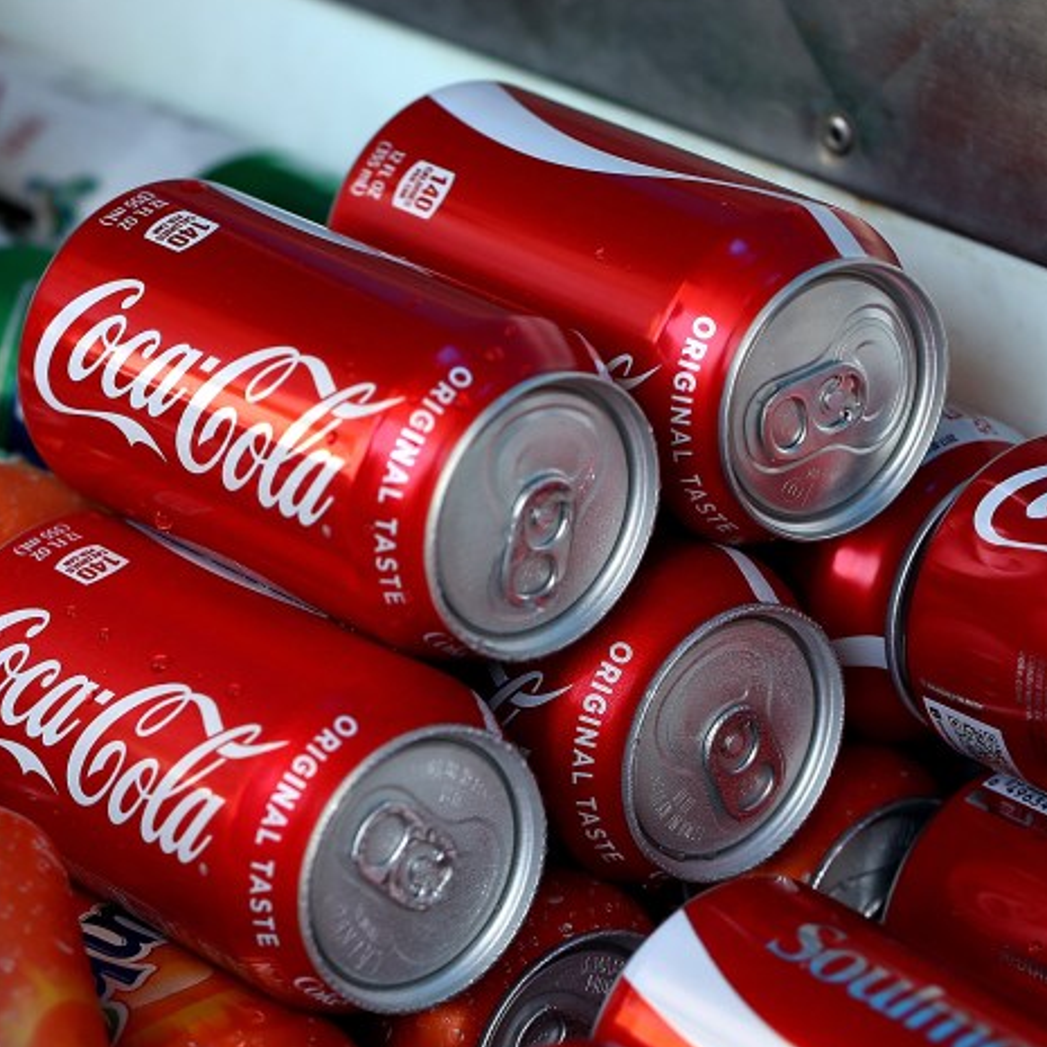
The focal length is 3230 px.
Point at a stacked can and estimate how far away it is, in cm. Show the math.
Position in the image: (676, 298)
Endpoints: (392, 118), (919, 455)
Size in the image = sqrt((919 - 392)**2 + (455 - 118)**2) = 626 px
Physical size ~ 11.4 cm
Depth = focal length * physical size / size in the image = 3230 * 11.4 / 626 = 58.8 cm
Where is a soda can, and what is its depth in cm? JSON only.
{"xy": [230, 768], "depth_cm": 56.0}
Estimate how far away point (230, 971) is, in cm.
58.2
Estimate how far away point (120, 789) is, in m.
0.579
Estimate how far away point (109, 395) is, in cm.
59.7
